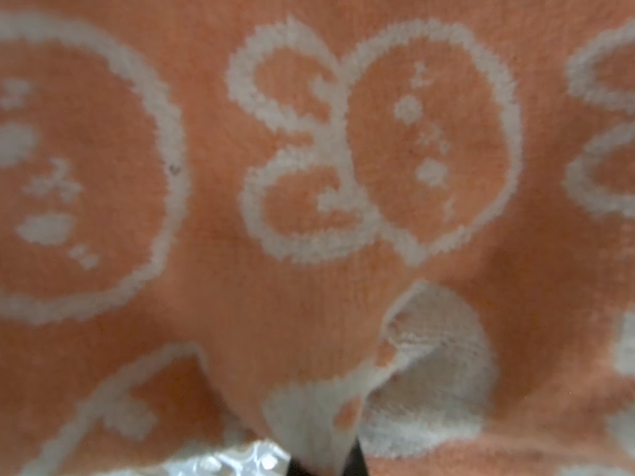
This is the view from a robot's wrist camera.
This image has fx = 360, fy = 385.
<question>Not the pixel distance, the real one: how far is the orange towel at (x=337, y=144) from the point at (x=356, y=62) (centimetres)? Return JSON.</question>
<answer>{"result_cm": 1.6}</answer>
<question>What is the depth value of the point at (x=199, y=198) (centimetres)? Return JSON.</question>
<answer>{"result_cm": 7.3}</answer>
<question>The point at (x=433, y=237) — depth (centimetres)? Return JSON.</question>
<answer>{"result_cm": 7.6}</answer>
<question>Please determine how far apart the point at (x=19, y=334) and the point at (x=526, y=84) are. [centimetres] Return JSON.</question>
<answer>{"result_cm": 11.2}</answer>
<question>Distance between the point at (x=199, y=198) and the point at (x=433, y=237) please
[centimetres] Return JSON.</question>
<answer>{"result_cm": 4.9}</answer>
<question>Estimate how far from the lens the orange towel at (x=337, y=144) is. [centimetres] Return JSON.</question>
<answer>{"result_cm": 7.1}</answer>
<question>What's the camera's distance to the point at (x=19, y=334) (centimetres)? Return JSON.</question>
<answer>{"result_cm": 7.5}</answer>
